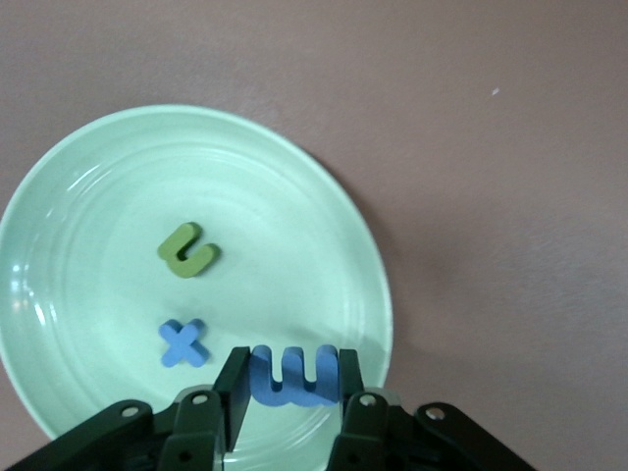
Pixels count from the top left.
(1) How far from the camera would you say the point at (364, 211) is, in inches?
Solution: around 7.4 inches
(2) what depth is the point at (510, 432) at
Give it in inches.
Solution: around 7.7 inches
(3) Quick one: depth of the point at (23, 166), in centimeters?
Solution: around 20.5 centimeters
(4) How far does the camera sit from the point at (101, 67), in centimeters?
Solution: around 19.2 centimeters
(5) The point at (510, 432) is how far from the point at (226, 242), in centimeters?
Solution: around 17.7 centimeters
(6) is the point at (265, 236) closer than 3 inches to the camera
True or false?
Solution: false
